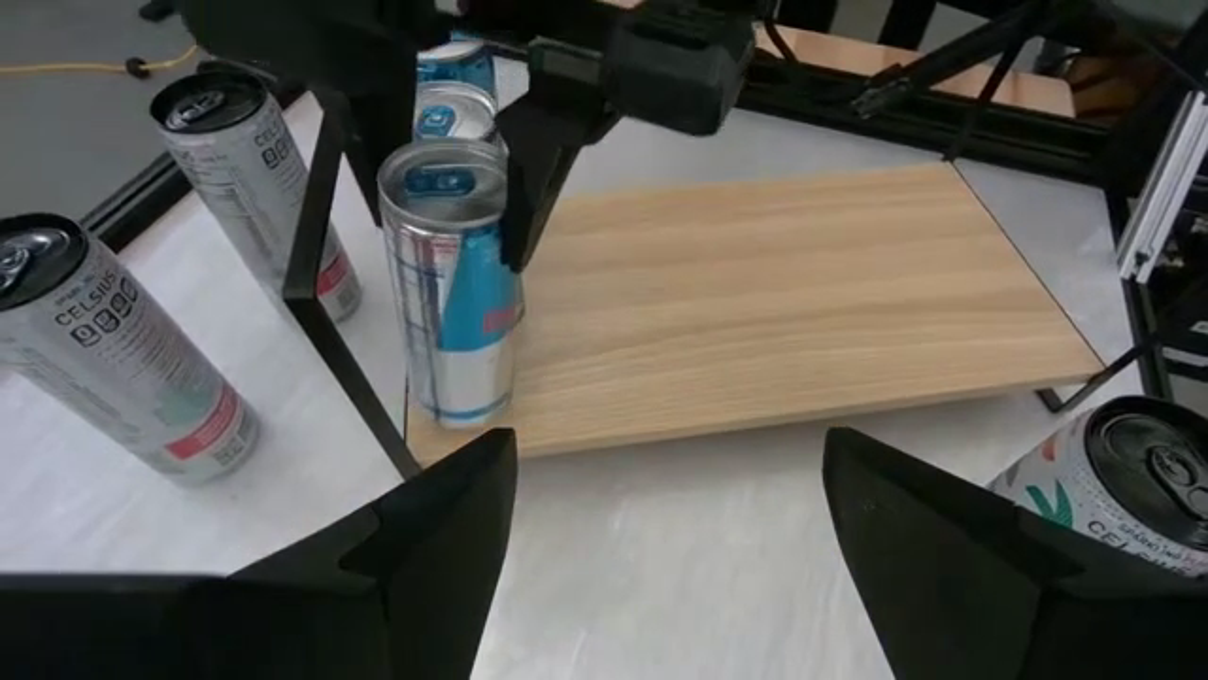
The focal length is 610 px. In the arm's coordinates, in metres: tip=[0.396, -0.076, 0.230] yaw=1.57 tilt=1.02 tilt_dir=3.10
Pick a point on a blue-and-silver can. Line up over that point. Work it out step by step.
Blue-and-silver can: at (450, 284)
Going straight down, the gripper lands: below the picture
Offset right in the picture ≈ -0.066 m
Offset up in the picture ≈ 0.105 m
Picture right, in the arm's axes = (cos(yaw), sin(yaw)) = (cos(1.57), sin(1.57)) = (0.001, 1.000)
Picture up, in the arm's axes = (-sin(yaw), cos(yaw)) = (-1.000, 0.001)
Move = offset right × picture right + offset up × picture up = -0.066 × (0.001, 1.000) + 0.105 × (-1.000, 0.001) = (-0.105, -0.066) m
Target = tip + move = (0.396, -0.076) + (-0.105, -0.066) = (0.291, -0.142) m
Distance to move = √((-0.105)² + (-0.066)²) = 0.124 m
Lined up before the move (within 0.02 m)? 0.124 ≥ 0.02, so no
